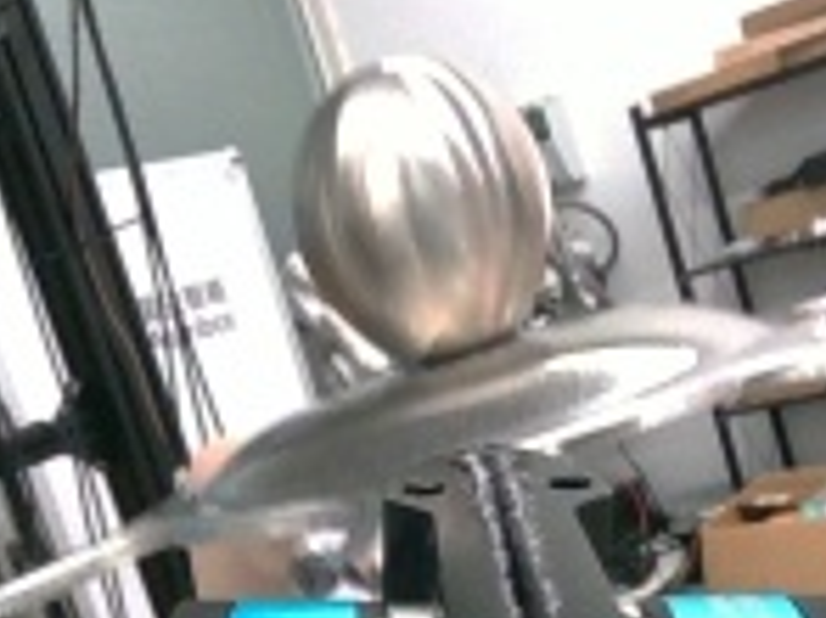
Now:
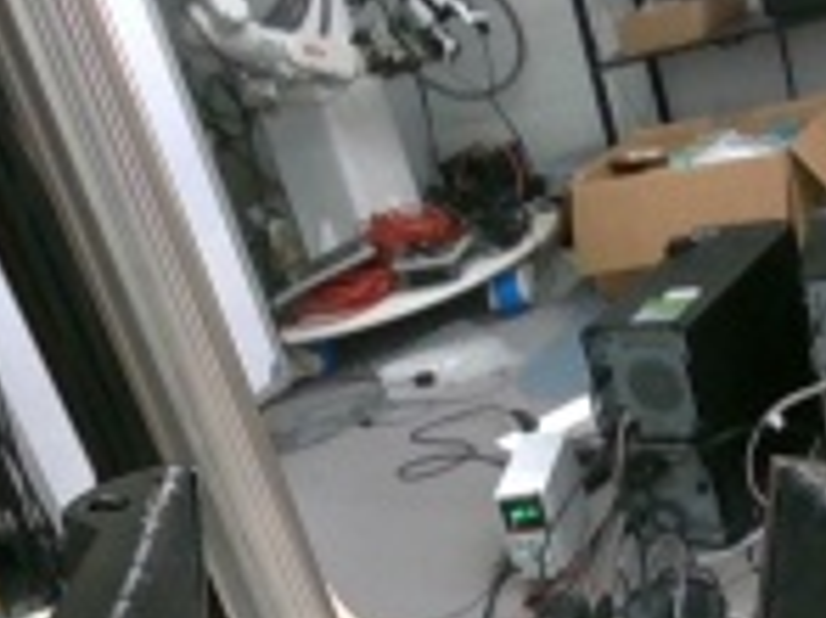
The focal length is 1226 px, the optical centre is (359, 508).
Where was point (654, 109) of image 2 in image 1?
[778, 453]
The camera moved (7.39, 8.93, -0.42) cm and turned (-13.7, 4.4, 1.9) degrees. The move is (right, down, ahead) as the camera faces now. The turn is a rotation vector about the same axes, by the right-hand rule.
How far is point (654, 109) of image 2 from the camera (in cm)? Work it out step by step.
Match in image 1: (778, 453)
Lens distortion: small
Corrected for the turn = (778, 453) rotated by (13.7, -4.4, -1.9) degrees = (683, 142)
Shift in y = 142 - 109 = 33 px
Pixels from centre = 142 - 508 = -366 px
Depth = (focal length × move down - pixels from centre × move ahead) / shift = (1226 × 8.93 - (-366) × (-0.42)) / 33 = (10948.18 - 153.72) / 33 = 10794.46 / 33 = 327.1 cm
